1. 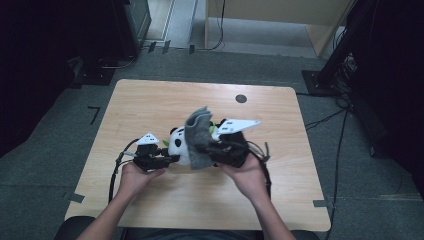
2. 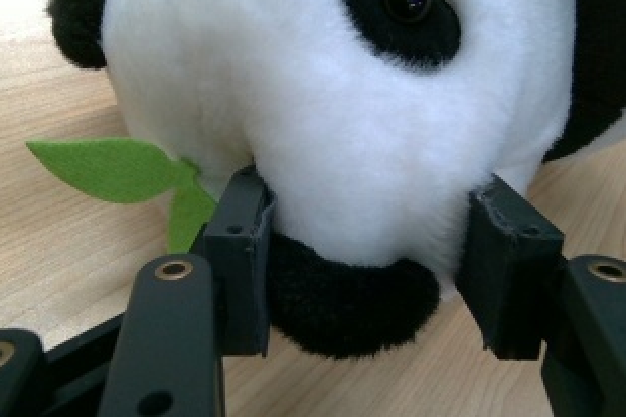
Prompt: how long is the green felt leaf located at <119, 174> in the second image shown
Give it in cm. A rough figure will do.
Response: 3 cm

